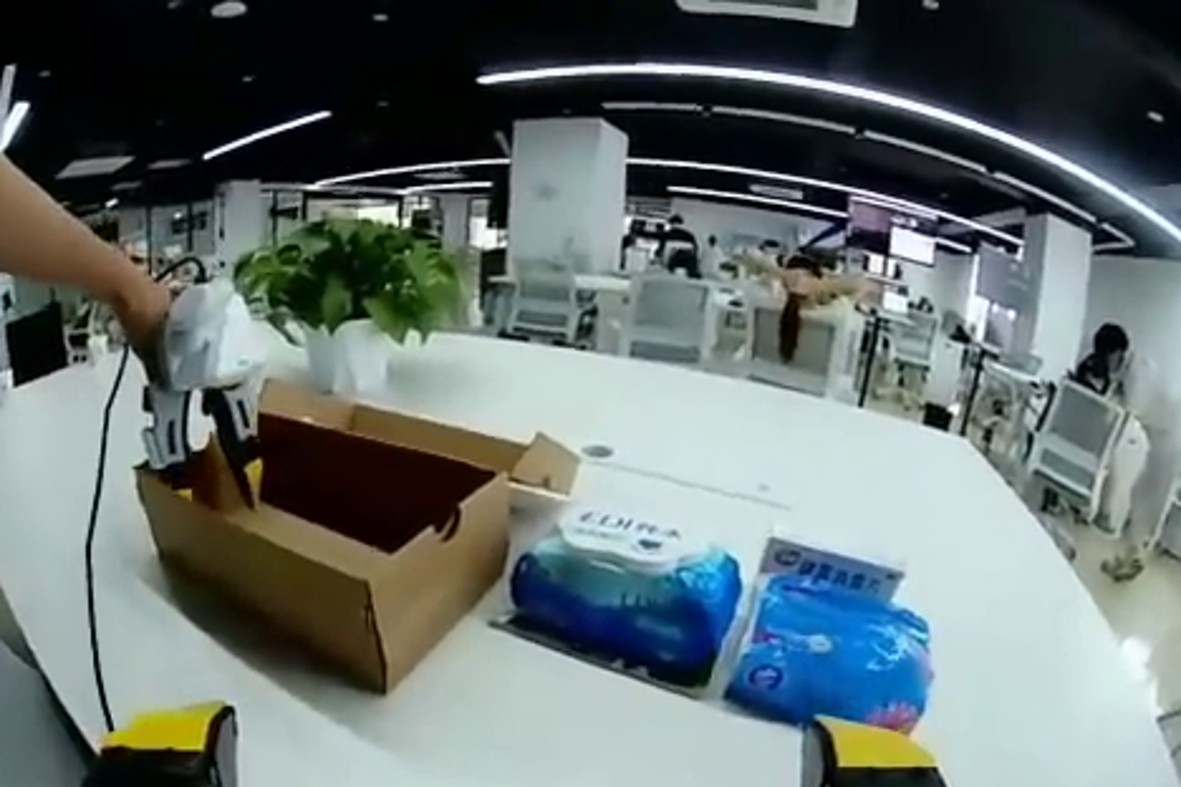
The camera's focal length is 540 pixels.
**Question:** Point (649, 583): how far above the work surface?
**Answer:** 0.057 m

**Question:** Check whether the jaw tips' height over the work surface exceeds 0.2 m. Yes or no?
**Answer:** no

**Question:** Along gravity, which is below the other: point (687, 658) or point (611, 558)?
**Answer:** point (687, 658)

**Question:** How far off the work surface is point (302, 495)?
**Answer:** 0.020 m

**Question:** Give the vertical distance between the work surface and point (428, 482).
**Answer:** 0.067 m

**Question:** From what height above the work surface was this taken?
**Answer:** 0.249 m

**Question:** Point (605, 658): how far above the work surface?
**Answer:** 0.000 m

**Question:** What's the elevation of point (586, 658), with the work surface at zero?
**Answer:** 0.000 m

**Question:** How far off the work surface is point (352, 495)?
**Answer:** 0.037 m

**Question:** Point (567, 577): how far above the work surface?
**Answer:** 0.048 m

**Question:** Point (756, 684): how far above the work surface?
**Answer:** 0.021 m

